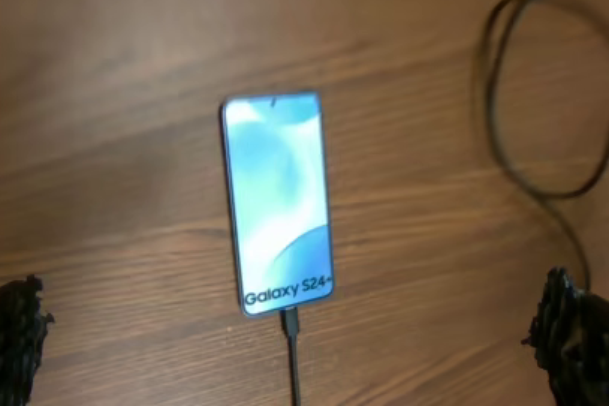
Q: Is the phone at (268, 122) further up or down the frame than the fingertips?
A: up
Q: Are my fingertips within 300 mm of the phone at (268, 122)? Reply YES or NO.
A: YES
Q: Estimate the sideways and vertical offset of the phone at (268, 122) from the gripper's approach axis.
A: left 5 mm / down 72 mm
